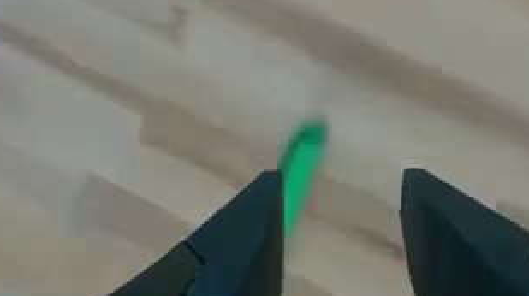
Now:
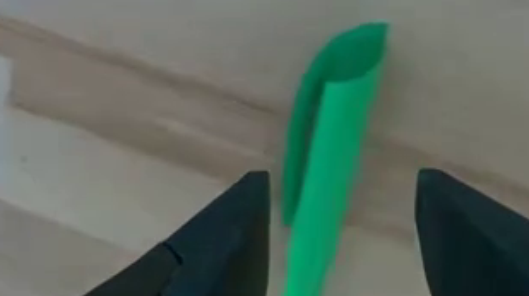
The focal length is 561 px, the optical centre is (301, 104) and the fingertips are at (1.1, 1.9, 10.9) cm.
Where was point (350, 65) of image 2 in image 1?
[311, 137]
